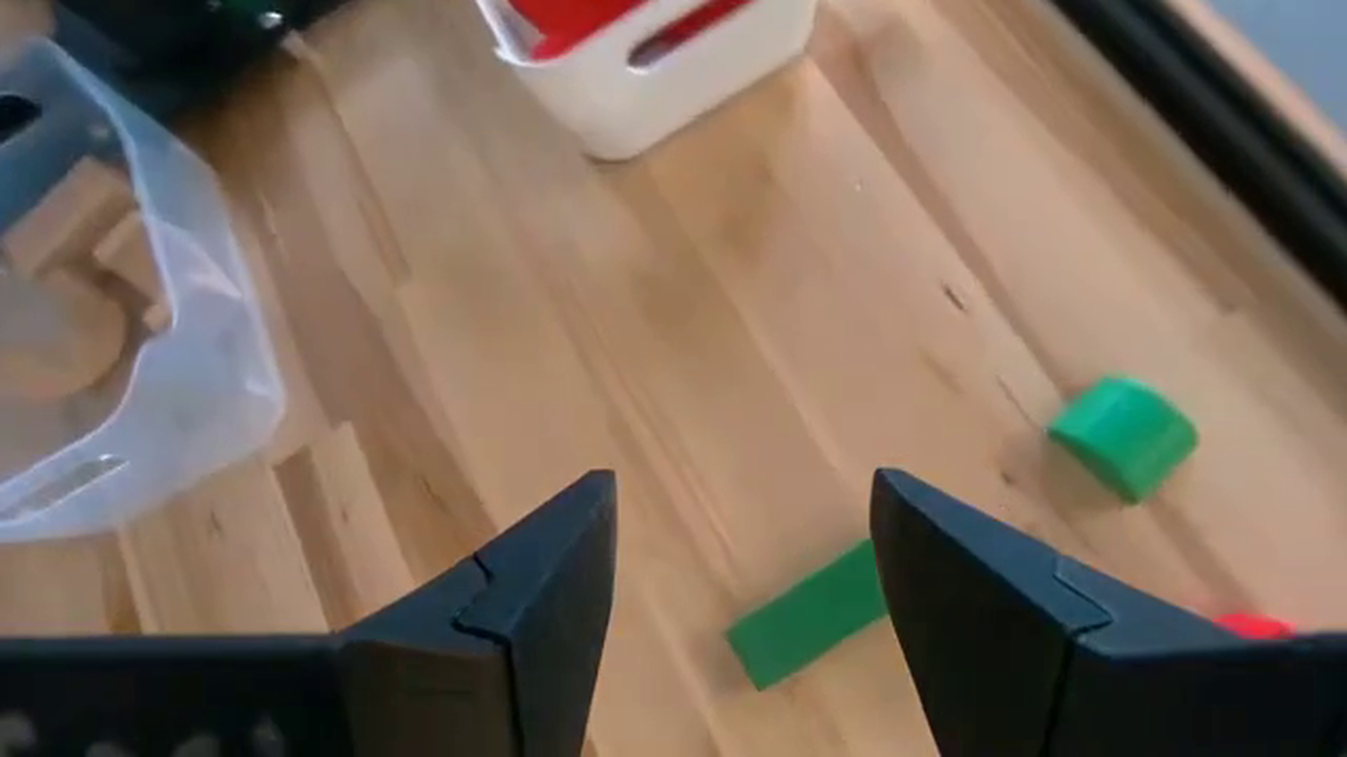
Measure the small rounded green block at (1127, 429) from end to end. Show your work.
True span: about 3.5 cm
Edges: (1090, 471), (1161, 393)
Span in pixels = sqrt((1161 - 1090)^2 + (471 - 393)^2) = 105 px
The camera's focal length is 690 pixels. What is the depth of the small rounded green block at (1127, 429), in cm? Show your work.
Depth = focal length * true span / span in pixels = 690 * 3.5 / 105 = 23.0 cm
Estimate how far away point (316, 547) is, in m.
0.306
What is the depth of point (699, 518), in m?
0.276
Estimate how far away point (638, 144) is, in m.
0.308
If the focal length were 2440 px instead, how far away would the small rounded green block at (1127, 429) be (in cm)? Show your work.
Depth = focal length * true span / span in pixels = 2440 * 3.5 / 105 = 81.3 cm
